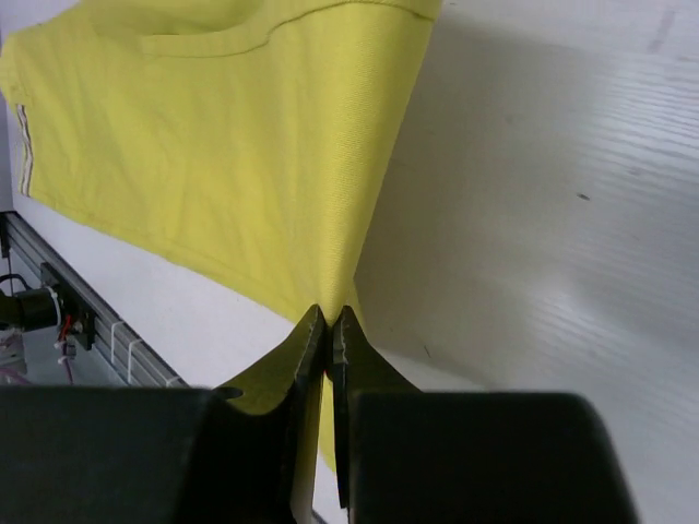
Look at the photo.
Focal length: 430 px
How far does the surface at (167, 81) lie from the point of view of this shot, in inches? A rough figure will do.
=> 14 in.
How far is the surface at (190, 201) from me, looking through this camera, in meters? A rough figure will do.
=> 0.38 m.
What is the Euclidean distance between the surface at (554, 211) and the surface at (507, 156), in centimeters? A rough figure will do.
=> 4 cm.
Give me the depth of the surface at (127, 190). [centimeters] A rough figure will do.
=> 46 cm.
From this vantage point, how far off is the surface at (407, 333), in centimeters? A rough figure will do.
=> 27 cm.
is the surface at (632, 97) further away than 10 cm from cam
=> Yes.
